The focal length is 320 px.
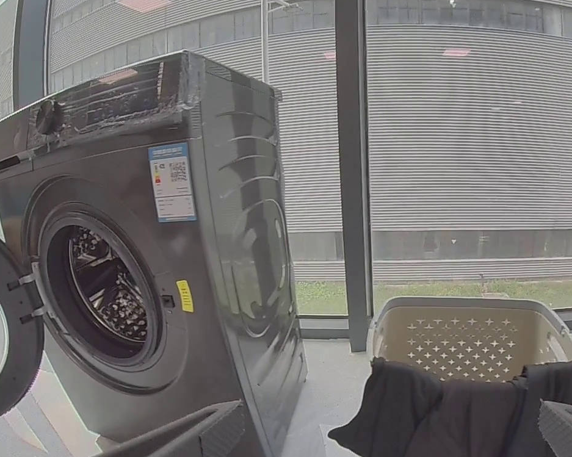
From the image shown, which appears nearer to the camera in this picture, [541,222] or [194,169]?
[194,169]

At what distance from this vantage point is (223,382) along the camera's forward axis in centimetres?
55.6

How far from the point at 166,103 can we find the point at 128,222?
0.204m

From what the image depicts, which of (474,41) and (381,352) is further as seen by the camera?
(474,41)

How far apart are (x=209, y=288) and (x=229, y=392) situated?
21.5 centimetres

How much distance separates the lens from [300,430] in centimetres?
76.0

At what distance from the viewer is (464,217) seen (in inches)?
37.65

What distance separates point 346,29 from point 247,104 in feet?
1.400

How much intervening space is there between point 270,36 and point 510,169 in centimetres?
92.1

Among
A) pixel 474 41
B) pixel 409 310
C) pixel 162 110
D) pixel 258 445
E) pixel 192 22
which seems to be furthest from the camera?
pixel 192 22

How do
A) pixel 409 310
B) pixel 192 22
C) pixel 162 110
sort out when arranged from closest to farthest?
pixel 162 110 < pixel 409 310 < pixel 192 22

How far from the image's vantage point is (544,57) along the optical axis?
0.732 m

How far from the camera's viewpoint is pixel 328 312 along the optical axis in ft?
3.918

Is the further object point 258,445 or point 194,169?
point 258,445

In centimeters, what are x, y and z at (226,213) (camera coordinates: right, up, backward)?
(-10.0, 2.4, -54.2)

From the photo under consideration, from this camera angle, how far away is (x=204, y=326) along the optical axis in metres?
0.528

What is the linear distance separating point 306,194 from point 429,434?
0.830m

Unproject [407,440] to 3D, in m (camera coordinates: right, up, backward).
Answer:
(0.180, -0.352, -0.431)

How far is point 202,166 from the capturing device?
1.560 feet

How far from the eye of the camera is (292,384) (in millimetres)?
808

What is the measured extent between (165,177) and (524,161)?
1032mm

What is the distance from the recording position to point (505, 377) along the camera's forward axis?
0.599 m

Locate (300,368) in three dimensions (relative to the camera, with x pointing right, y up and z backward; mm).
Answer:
(29, -411, -895)
